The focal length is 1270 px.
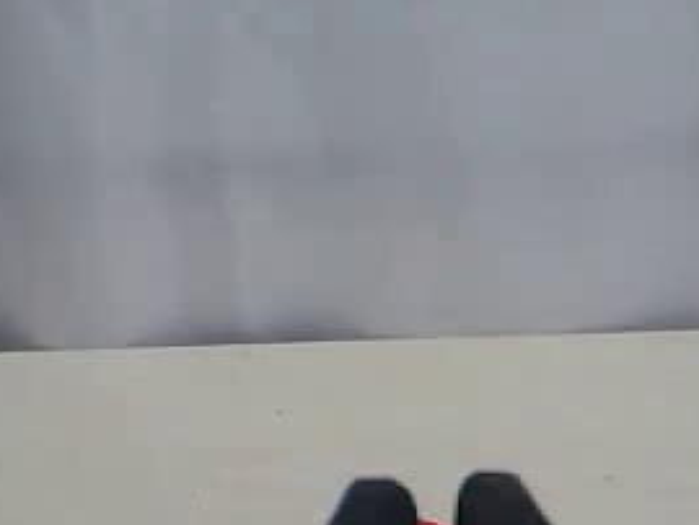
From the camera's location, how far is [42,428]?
26.44 inches

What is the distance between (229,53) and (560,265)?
219 millimetres

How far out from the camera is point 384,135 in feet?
2.279

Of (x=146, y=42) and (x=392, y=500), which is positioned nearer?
(x=392, y=500)

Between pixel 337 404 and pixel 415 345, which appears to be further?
pixel 415 345

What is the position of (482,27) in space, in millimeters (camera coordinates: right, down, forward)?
(70, -123, 664)

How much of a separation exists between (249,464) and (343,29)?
23.1 cm

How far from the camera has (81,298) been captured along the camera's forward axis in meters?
0.755

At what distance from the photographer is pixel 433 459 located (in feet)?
1.990

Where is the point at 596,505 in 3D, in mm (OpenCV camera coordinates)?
(109, 107, 558)

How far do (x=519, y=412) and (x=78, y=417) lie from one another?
232mm

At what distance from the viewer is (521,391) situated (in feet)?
2.184

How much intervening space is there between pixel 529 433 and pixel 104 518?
8.10 inches

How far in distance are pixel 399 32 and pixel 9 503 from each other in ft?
1.002

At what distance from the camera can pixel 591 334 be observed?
2.392ft

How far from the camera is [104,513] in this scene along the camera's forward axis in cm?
58.6

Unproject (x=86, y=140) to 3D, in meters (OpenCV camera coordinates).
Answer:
(-0.145, -0.067, 0.712)

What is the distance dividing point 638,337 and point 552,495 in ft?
0.591

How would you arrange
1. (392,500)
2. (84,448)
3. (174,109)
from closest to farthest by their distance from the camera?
(392,500), (84,448), (174,109)

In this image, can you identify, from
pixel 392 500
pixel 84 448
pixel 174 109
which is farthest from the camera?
pixel 174 109

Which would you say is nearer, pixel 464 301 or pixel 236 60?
pixel 236 60

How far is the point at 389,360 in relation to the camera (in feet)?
2.351

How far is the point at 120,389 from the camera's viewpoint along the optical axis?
70.8cm
